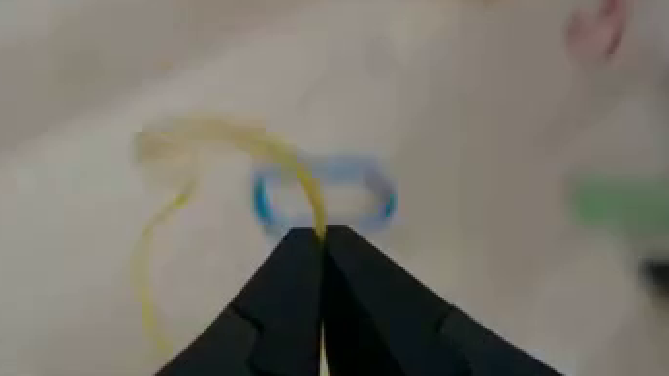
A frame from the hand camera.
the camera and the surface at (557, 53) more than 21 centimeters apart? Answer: yes
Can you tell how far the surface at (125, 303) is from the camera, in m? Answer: roughly 0.259 meters
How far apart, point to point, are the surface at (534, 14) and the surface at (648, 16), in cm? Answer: roughly 9.5 centimeters
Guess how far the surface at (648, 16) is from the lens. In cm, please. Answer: roughly 44.1 centimeters
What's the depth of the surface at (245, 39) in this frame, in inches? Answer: roughly 12.2 inches
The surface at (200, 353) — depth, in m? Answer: roughly 0.063 meters
